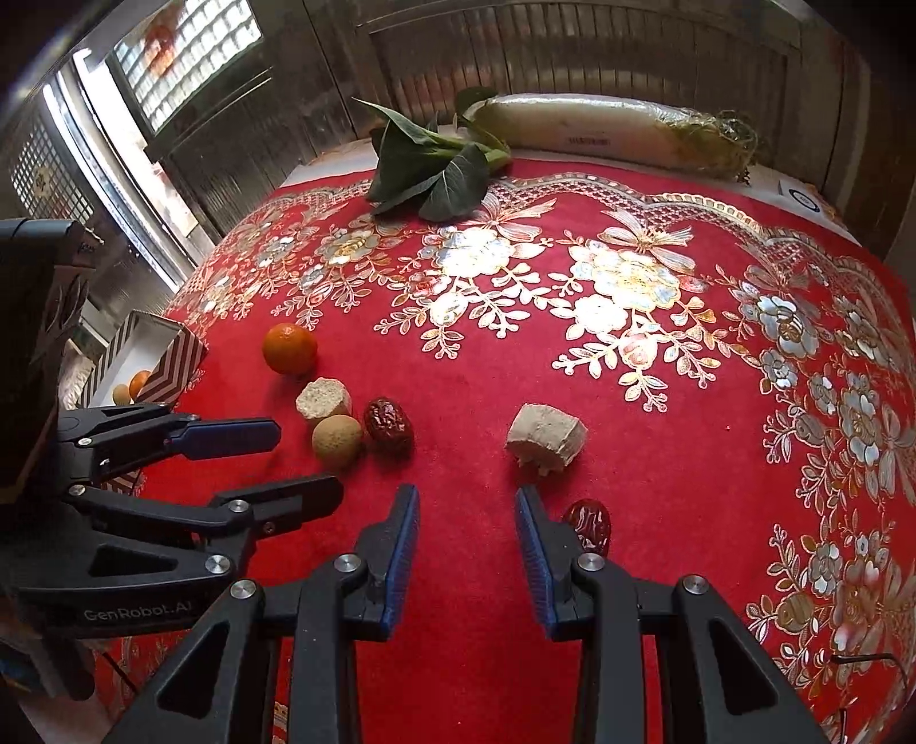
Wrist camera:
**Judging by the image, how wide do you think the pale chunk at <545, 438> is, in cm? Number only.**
2.8

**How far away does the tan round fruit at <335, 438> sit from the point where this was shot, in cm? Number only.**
15.2

